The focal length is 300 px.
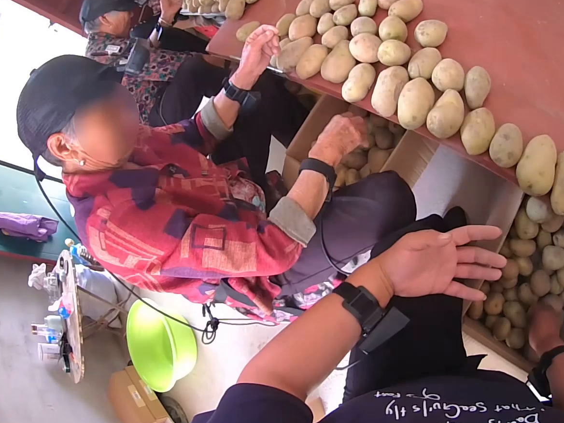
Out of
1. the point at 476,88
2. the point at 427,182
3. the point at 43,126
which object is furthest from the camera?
the point at 427,182

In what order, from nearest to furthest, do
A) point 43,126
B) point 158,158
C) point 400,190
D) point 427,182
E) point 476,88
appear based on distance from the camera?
point 43,126, point 476,88, point 400,190, point 158,158, point 427,182

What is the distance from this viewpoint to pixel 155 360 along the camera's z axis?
1.239m

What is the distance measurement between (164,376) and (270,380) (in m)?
1.207

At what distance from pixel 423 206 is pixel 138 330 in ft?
4.628

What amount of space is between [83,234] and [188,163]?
0.270m

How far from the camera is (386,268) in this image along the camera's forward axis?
1.159ft

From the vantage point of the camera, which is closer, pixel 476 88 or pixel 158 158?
pixel 476 88

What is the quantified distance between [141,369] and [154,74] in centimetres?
130.2

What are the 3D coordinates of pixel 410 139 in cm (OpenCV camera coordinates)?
(30.0, -16.7, 63.5)

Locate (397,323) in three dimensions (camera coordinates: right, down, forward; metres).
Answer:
(0.138, 0.139, 0.326)

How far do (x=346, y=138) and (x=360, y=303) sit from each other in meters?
0.322

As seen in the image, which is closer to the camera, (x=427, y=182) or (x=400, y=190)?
(x=400, y=190)

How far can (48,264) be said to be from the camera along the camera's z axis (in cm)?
144.9

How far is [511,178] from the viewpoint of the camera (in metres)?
0.366

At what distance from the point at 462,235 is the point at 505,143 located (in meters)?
0.169

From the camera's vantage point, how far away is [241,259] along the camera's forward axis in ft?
1.492

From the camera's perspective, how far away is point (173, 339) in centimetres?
108.9

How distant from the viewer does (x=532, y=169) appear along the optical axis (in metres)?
0.310

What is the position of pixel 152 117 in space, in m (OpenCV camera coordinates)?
(-0.478, -0.333, 0.976)

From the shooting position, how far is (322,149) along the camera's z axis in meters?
0.523

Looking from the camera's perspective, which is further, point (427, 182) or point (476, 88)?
point (427, 182)

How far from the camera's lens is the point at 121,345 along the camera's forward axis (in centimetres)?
152.0
